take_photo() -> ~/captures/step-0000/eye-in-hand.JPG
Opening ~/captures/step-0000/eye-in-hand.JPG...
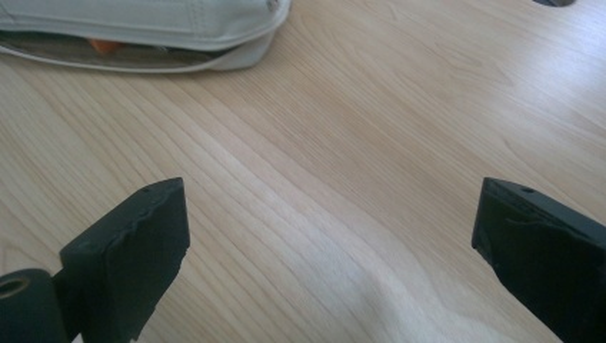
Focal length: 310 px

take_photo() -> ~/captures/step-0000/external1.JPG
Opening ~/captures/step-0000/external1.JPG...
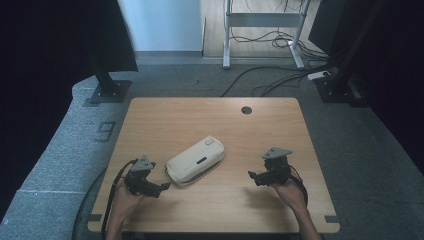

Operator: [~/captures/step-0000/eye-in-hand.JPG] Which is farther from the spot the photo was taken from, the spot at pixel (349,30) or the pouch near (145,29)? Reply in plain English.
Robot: In terms of distance to the camera, between the spot at pixel (349,30) and the pouch near (145,29) the larger belongs to the spot at pixel (349,30).
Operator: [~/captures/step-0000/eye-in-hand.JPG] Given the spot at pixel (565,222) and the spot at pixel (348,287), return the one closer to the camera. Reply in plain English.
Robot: Of the spot at pixel (565,222) and the spot at pixel (348,287), nearest the camera position is the spot at pixel (565,222).
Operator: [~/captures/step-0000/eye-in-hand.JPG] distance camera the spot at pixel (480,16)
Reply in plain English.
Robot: Along the camera's viewing axis, the spot at pixel (480,16) is 253 mm out.
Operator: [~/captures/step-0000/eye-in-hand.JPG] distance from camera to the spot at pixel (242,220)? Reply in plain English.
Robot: Along the camera's viewing axis, the spot at pixel (242,220) is 161 mm out.
